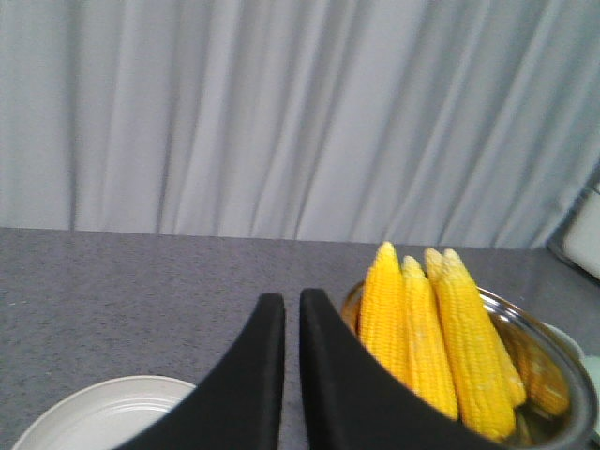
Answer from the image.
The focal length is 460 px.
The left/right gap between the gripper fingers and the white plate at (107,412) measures 17 cm to the left.
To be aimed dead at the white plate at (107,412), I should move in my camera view down.
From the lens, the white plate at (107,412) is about 44 cm away.
